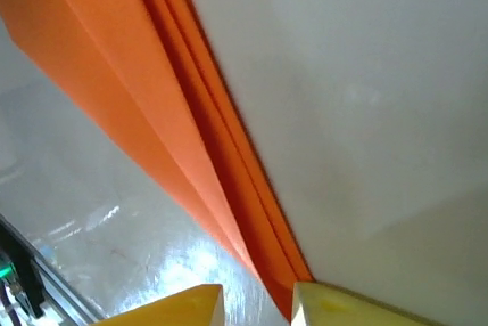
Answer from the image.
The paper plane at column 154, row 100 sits 50 mm from the gripper's fingertips.
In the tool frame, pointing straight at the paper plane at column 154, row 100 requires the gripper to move up.
